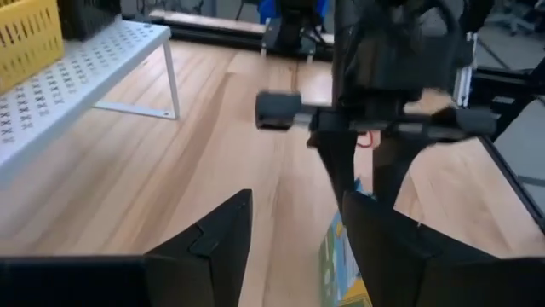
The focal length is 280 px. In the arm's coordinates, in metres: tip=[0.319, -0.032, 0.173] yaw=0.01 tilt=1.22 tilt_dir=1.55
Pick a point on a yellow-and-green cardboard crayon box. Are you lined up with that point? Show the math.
Yellow-and-green cardboard crayon box: at (339, 271)
Going straight down, the gripper lands: below the image
Error right in the image ≈ 0.051 m
Error up in the image ≈ 0.038 m
Image right, in the arm's axes = (cos(yaw), sin(yaw)) = (cos(0.01), sin(0.01)) = (1.000, 0.010)
Image up, in the arm's axes = (-sin(yaw), cos(yaw)) = (-0.010, 1.000)
Move = error right * image right + error up * image up = 0.051 * (1.000, 0.010) + 0.038 * (-0.010, 1.000) = (0.051, 0.039) m
New position = tip + move = (0.319, -0.032) + (0.051, 0.039) = (0.370, 0.007) m
Distance to move = sqrt(0.051^2 + 0.039^2) = 0.064 m
Lined up (within 0.02 m)? 0.064 >= 0.02, so no
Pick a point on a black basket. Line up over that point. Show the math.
Black basket: at (88, 15)
Going straight down, the gripper lands: below the image
Error right in the image ≈ -0.207 m
Error up in the image ≈ 0.242 m
Image right, in the arm's axes = (cos(yaw), sin(yaw)) = (cos(0.01), sin(0.01)) = (1.000, 0.010)
Image up, in the arm's axes = (-sin(yaw), cos(yaw)) = (-0.010, 1.000)
Move = error right * image right + error up * image up = -0.207 * (1.000, 0.010) + 0.242 * (-0.010, 1.000) = (-0.209, 0.240) m
New position = tip + move = (0.319, -0.032) + (-0.209, 0.240) = (0.110, 0.208) m
Distance to move = sqrt((-0.209)^2 + 0.240^2) = 0.318 m
Lined up to begin with (within 0.02 m)? 0.318 >= 0.02, so no
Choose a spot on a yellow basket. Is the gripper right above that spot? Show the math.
Yellow basket: at (31, 34)
Going straight down, the gripper lands: below the image
Error right in the image ≈ -0.211 m
Error up in the image ≈ 0.163 m
Image right, in the arm's axes = (cos(yaw), sin(yaw)) = (cos(0.01), sin(0.01)) = (1.000, 0.010)
Image up, in the arm's axes = (-sin(yaw), cos(yaw)) = (-0.010, 1.000)
Move = error right * image right + error up * image up = -0.211 * (1.000, 0.010) + 0.163 * (-0.010, 1.000) = (-0.213, 0.161) m
New position = tip + move = (0.319, -0.032) + (-0.213, 0.161) = (0.106, 0.129) m
Distance to move = sqrt((-0.213)^2 + 0.161^2) = 0.267 m
Lined up (within 0.02 m)? 0.267 >= 0.02, so no
